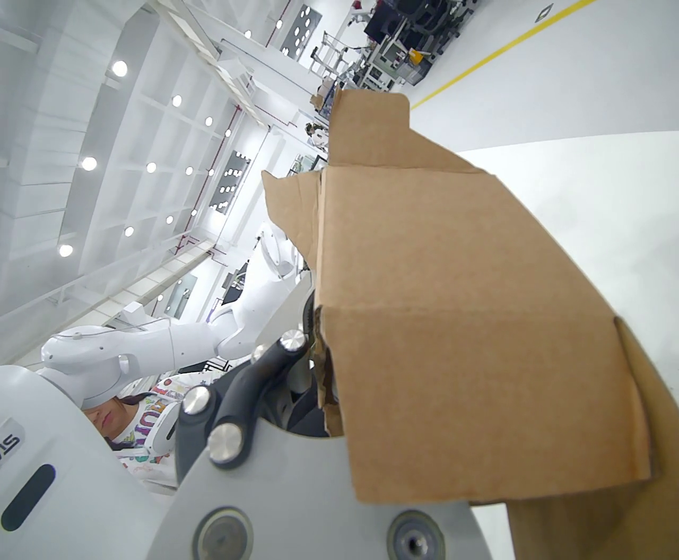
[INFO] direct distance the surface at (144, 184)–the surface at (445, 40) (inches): 227.2
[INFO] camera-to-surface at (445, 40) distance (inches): 119.0
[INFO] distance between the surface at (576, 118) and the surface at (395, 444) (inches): 61.5
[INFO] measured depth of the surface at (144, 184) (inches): 199.5
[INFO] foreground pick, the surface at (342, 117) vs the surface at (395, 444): surface at (395, 444)
